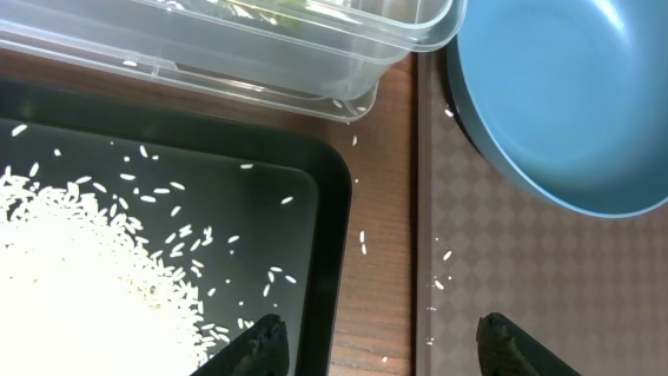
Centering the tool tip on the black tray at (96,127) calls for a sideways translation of 14.1 cm left.
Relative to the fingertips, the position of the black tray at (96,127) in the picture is higher.
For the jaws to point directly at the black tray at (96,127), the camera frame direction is up.
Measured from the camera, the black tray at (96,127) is 18.9 cm away.
